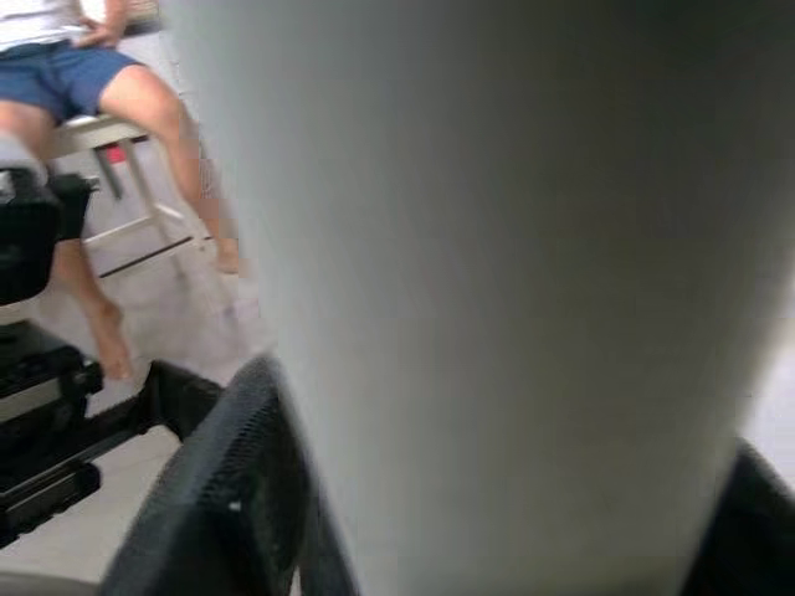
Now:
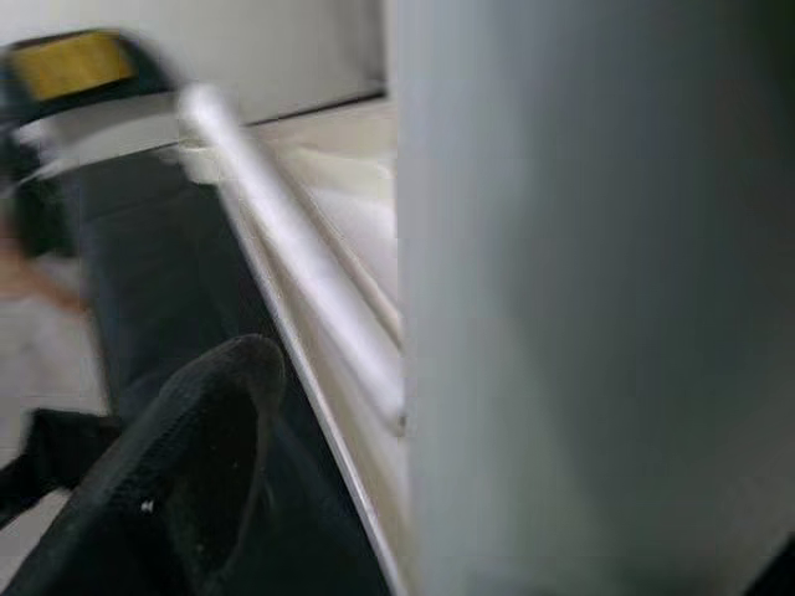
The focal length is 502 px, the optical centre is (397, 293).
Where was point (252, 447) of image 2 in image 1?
on the gripper
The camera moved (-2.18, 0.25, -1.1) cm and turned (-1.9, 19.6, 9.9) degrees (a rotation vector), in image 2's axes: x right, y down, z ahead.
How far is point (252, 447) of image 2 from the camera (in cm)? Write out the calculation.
Same point in image 1: it moves with the camera, so can't triangulate
Depth ≈ 7.9 cm
